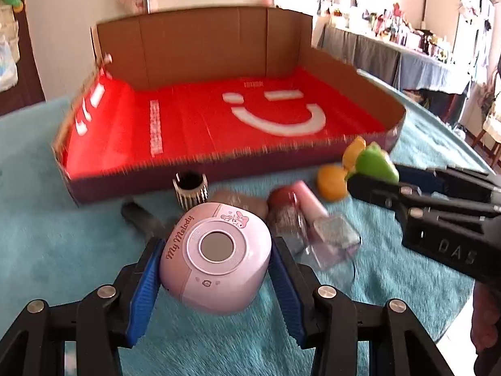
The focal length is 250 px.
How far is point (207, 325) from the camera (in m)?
0.137
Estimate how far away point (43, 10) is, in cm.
90.2
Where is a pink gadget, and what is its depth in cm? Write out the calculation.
Position in the image: (218, 250)
Edge pixels: (167, 241), (264, 274)
Apparent size = sqrt((264 - 167)**2 + (274 - 241)**2) = 102 px
Actual size ~ 4.4 cm
Depth = focal length * actual size / apparent size = 250 * 4.4 / 102 = 10.8 cm
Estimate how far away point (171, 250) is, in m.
0.102
